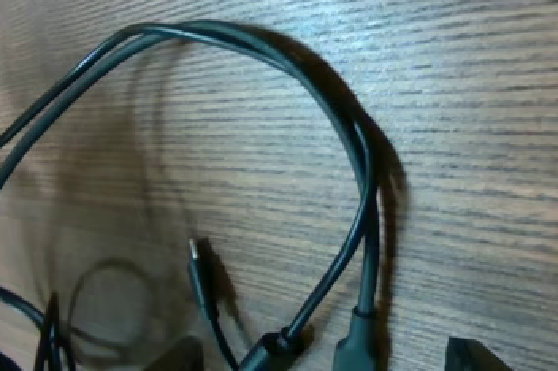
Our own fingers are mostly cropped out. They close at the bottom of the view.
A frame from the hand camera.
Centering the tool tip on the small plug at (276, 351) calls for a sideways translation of 1.7 cm to the left.
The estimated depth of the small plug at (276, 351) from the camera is 15.3 cm.
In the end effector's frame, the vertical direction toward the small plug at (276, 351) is down.
